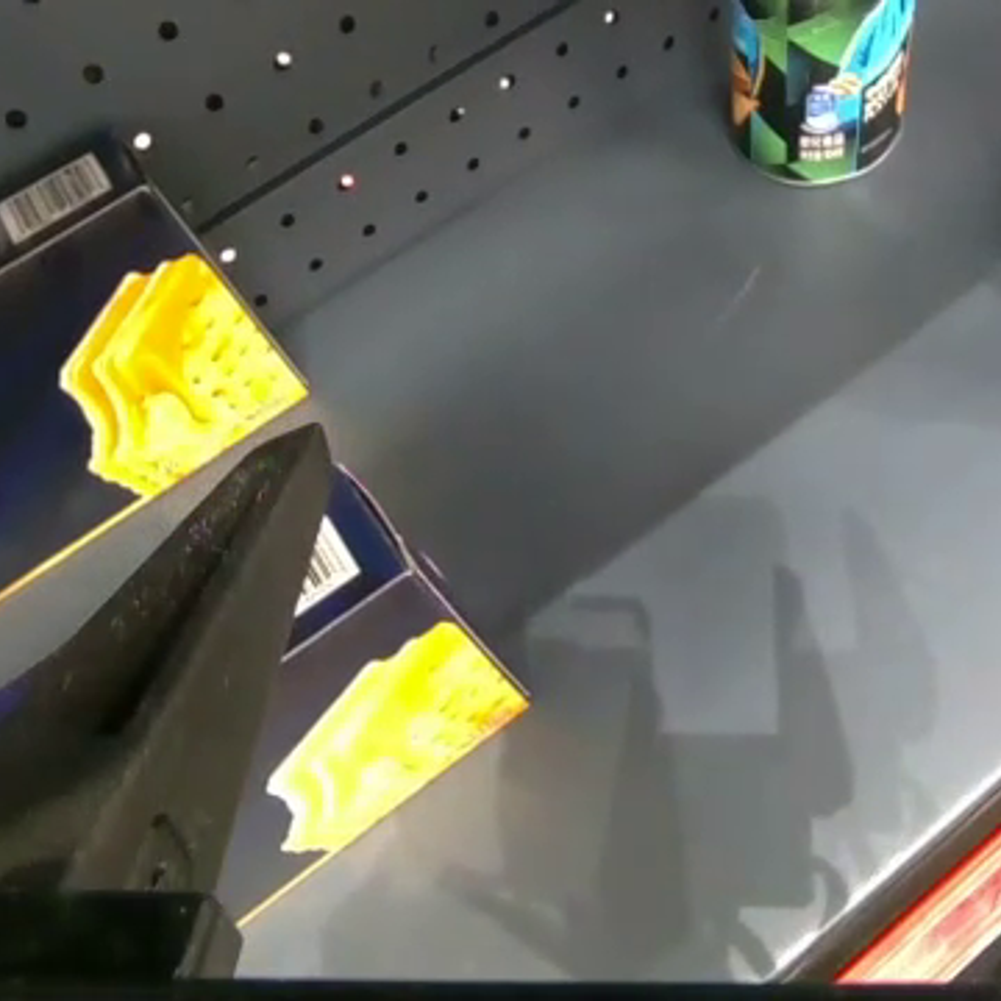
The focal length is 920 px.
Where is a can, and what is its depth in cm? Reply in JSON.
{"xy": [818, 98], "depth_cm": 31.5}
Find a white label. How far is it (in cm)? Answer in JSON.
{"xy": [45, 204], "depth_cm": 25.2}
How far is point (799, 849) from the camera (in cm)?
24.7
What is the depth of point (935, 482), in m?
0.292
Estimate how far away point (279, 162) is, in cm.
31.1
